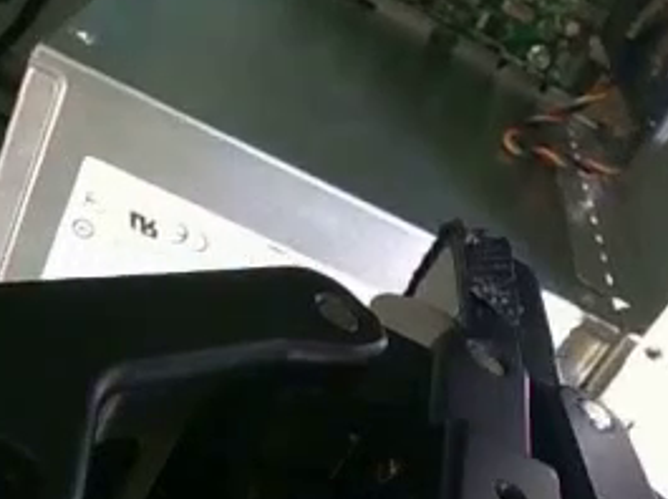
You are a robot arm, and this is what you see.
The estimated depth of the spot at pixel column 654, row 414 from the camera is 22 centimetres.
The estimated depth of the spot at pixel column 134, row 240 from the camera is 23 centimetres.
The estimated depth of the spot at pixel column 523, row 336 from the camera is 13 centimetres.
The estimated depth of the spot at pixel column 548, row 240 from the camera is 25 centimetres.
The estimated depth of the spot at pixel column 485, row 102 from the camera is 33 centimetres.
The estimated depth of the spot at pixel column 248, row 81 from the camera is 24 centimetres.
